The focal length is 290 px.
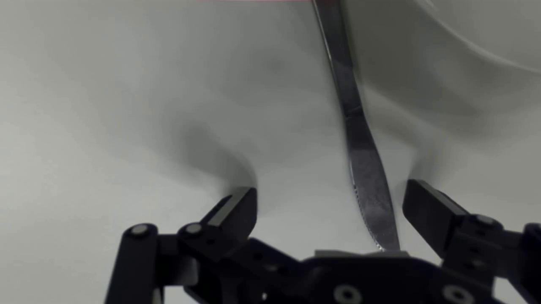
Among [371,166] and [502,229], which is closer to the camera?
[502,229]

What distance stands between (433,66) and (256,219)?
0.113m

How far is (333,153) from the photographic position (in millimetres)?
145

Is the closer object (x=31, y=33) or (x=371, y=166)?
(x=31, y=33)

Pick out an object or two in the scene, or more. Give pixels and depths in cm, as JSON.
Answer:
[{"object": "metal table knife", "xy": [359, 144], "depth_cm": 14.3}]

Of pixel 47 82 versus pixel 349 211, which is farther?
pixel 349 211

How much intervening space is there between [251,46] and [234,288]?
3.71 inches

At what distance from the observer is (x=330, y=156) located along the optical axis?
14.5 cm

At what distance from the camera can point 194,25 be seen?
4.69 inches

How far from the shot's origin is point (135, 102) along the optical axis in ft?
0.416

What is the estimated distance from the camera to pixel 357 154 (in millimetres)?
145

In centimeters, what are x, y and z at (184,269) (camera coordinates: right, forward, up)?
(-2.9, 10.2, -4.2)

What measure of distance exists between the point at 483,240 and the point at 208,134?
0.373ft

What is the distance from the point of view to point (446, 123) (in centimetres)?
14.8

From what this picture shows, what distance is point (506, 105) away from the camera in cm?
14.9

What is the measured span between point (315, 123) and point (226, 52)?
0.052 meters

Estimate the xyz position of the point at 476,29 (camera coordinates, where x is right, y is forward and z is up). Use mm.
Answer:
(91, 124, 52)

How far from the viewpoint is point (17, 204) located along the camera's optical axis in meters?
0.136
